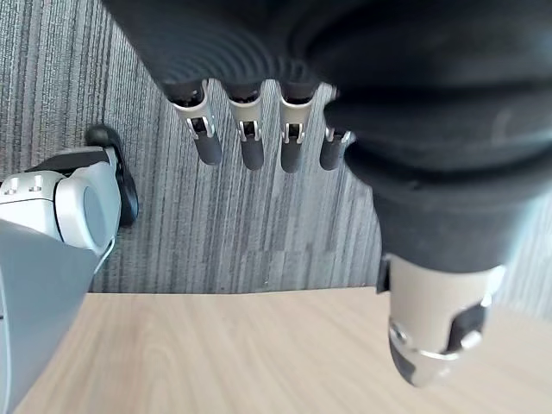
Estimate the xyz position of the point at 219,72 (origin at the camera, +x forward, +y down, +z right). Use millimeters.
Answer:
(77, -42, -19)

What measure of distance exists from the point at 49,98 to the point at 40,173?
326mm

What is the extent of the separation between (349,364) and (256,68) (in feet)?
1.541

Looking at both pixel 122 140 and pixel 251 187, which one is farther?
pixel 251 187

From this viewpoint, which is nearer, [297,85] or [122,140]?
[297,85]

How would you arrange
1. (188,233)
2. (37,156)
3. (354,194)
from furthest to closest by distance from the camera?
(354,194) → (188,233) → (37,156)

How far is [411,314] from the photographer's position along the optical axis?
0.070m

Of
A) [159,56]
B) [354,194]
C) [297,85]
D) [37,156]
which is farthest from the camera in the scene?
[354,194]

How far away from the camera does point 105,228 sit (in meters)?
0.307

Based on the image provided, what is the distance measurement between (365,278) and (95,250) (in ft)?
2.625

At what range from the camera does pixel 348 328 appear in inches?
21.76

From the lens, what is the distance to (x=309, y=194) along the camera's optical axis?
740 millimetres

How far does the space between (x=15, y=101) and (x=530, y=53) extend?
65.0 centimetres

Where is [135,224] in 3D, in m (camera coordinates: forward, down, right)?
(0.547, 0.019, -0.309)

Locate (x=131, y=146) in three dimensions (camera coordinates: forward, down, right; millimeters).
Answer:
(523, -137, -304)

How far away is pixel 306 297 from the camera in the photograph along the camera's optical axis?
709mm

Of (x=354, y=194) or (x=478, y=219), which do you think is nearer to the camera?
(x=478, y=219)

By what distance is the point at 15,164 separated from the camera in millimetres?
446

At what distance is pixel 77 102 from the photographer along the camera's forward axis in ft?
1.555

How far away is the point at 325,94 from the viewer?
2.369 ft

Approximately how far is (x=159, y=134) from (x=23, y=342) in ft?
1.520

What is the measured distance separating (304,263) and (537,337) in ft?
1.861

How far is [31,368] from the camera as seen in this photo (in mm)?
173
